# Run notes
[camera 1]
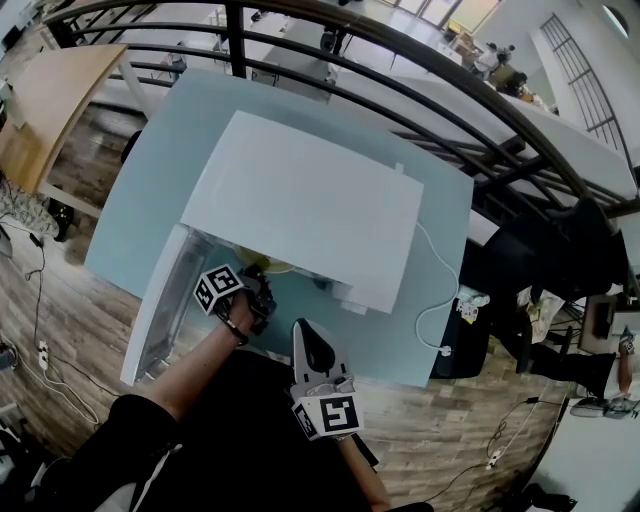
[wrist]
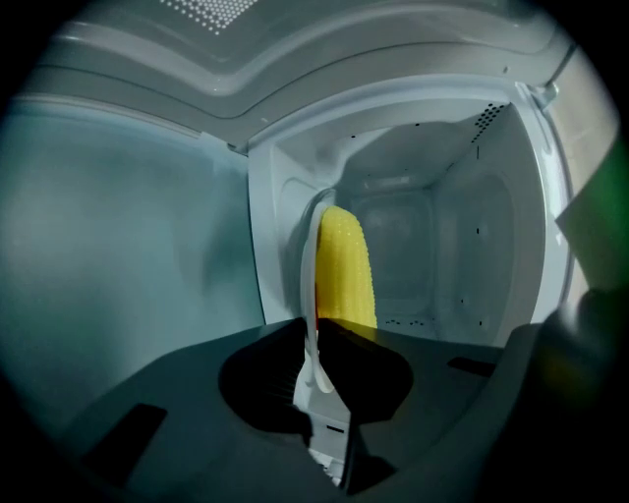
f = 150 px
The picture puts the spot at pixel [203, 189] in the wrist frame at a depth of 9.1 centimeters.
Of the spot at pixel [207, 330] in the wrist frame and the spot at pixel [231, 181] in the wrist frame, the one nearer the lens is the spot at pixel [207, 330] in the wrist frame.
